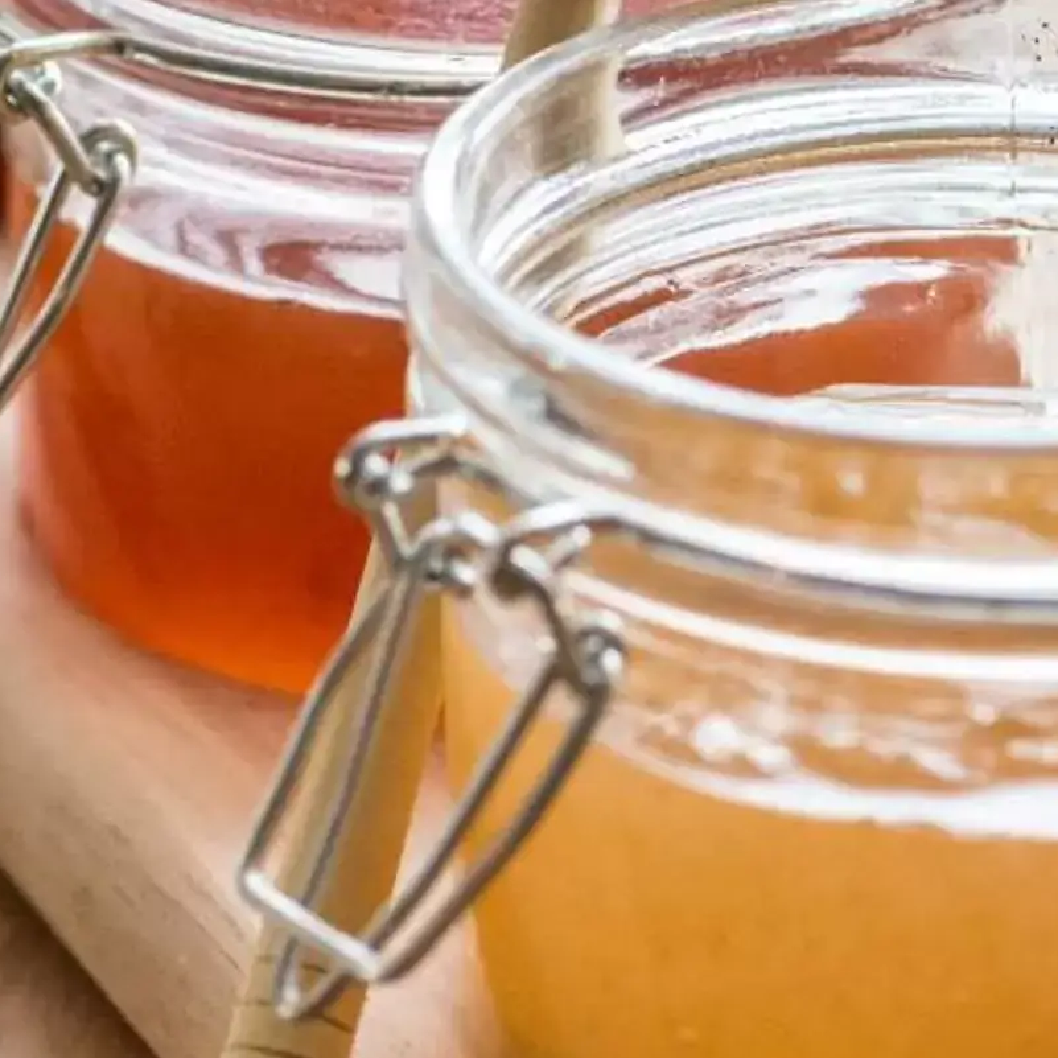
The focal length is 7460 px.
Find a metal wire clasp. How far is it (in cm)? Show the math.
Pixel: (363, 712)
Edge pixels: (300, 1021), (474, 451)
Size in pixels = sqrt((474 - 300)**2 + (1021 - 451)**2) = 596 px
Real size ~ 4.2 cm
Depth = focal length * real size / size in pixels = 7460 * 4.2 / 596 = 52.6 cm
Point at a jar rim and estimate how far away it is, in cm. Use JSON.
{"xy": [979, 435], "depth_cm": 50.9}
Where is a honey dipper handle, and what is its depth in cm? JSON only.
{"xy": [359, 871], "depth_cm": 54.1}
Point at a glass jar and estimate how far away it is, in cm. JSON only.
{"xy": [995, 605], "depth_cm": 50.4}
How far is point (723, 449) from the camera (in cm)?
50.9
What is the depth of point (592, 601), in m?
0.52
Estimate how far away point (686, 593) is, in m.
0.51
